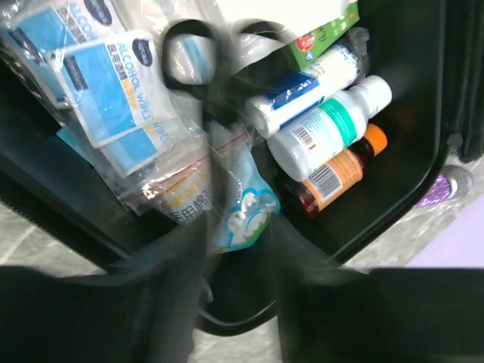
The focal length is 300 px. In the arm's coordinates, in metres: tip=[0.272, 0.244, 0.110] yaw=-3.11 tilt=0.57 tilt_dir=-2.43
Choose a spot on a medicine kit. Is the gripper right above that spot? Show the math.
Medicine kit: at (221, 170)
Going straight down, the gripper lands at: (197, 163)
Gap right in the image ≈ 0.018 m
Gap up in the image ≈ -0.011 m
Image right, in the arm's axes = (cos(yaw), sin(yaw)) = (cos(-3.11), sin(-3.11)) = (-1.000, -0.032)
Image up, in the arm's axes = (-sin(yaw), cos(yaw)) = (0.032, -1.000)
Move = gap right * image right + gap up * image up = 0.018 * (-1.000, -0.032) + (-0.011) * (0.032, -1.000) = (-0.018, 0.010) m
New position = tip + move = (0.272, 0.244) + (-0.018, 0.010) = (0.254, 0.254) m
Length of the move = sqrt((-0.018)^2 + 0.010^2) = 0.021 m
Lined up (within 0.02 m)? 0.021 >= 0.02, so no
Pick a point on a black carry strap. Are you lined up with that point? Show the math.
Black carry strap: at (463, 97)
Going straight down, the gripper lands at: (197, 163)
Gap right in the image ≈ 0.166 m
Gap up in the image ≈ 0.039 m
Image right, in the arm's axes = (cos(yaw), sin(yaw)) = (cos(-3.11), sin(-3.11)) = (-1.000, -0.032)
Image up, in the arm's axes = (-sin(yaw), cos(yaw)) = (0.032, -1.000)
Move = gap right * image right + gap up * image up = 0.166 * (-1.000, -0.032) + 0.039 * (0.032, -1.000) = (-0.165, -0.044) m
New position = tip + move = (0.272, 0.244) + (-0.165, -0.044) = (0.107, 0.200) m
Length of the move = sqrt((-0.165)^2 + (-0.044)^2) = 0.171 m
Lined up (within 0.02 m)? 0.171 >= 0.02, so no
